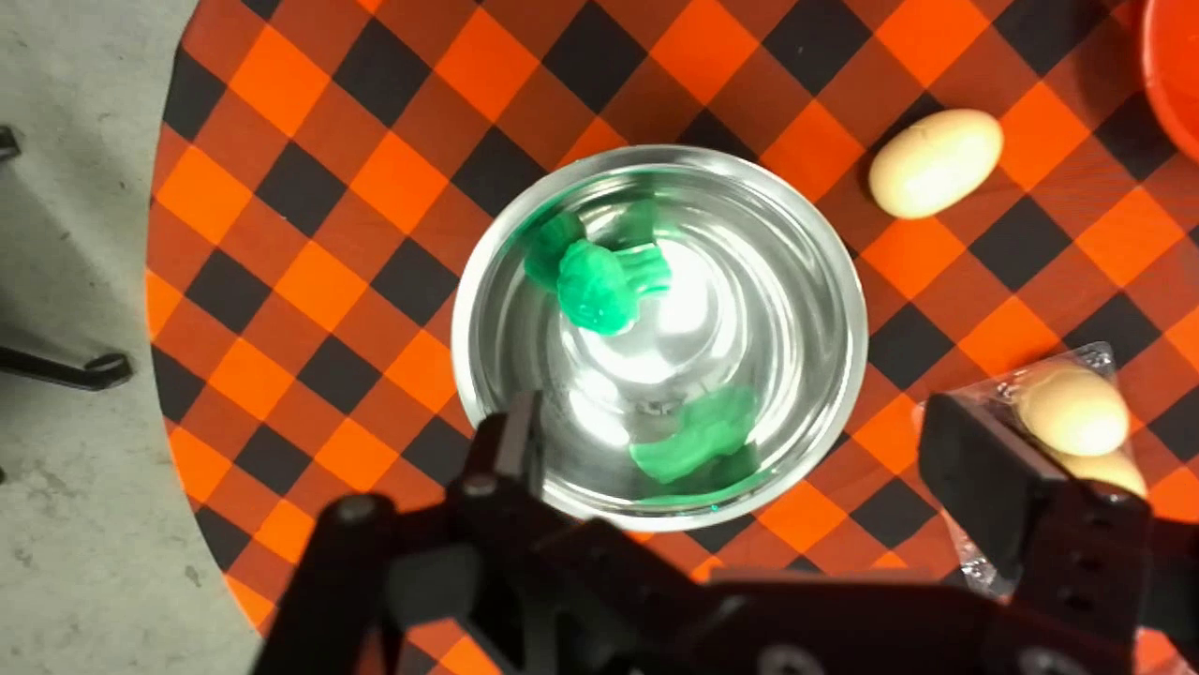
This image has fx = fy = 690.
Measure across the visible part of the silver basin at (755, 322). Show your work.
Real size ≈ 19.7 cm
Edges: (525, 191), (799, 479)
Size in the image = √((799 - 525)² + (479 - 191)²) = 398 px
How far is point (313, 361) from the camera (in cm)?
43.3
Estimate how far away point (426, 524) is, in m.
0.11
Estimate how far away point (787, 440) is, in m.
0.36
